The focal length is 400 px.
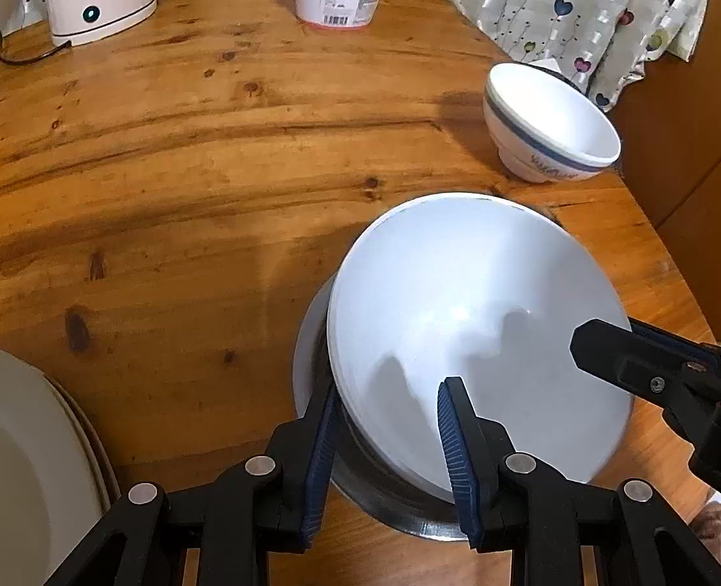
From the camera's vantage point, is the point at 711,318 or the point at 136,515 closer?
the point at 136,515

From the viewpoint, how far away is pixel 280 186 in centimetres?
23.2

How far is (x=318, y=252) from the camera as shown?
0.697 feet

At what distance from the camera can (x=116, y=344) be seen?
0.550 ft

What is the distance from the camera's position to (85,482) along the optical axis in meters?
0.11

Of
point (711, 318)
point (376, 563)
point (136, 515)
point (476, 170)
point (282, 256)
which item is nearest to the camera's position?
point (136, 515)

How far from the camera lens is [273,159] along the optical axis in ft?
0.79

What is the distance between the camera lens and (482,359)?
16.2cm

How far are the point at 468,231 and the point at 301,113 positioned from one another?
0.600 ft

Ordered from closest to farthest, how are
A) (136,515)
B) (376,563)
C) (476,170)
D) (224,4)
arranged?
(136,515), (376,563), (476,170), (224,4)

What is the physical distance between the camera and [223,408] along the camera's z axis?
0.16 metres

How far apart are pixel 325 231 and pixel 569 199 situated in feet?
0.65

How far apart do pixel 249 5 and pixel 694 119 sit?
0.94 metres

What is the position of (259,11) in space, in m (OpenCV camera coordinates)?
(-0.124, -0.326, 0.366)

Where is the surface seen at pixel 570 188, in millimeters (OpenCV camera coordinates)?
(173, -86, 286)

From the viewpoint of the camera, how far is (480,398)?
156 millimetres

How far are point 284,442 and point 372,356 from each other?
5.3cm

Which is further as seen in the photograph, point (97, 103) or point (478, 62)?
point (478, 62)

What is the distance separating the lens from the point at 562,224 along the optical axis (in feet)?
0.86

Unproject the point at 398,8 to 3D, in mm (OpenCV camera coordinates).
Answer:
(45, -385, 433)

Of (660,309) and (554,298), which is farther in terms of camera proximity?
(660,309)

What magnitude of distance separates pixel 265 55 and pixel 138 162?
0.552 ft

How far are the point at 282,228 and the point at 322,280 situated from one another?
40 mm
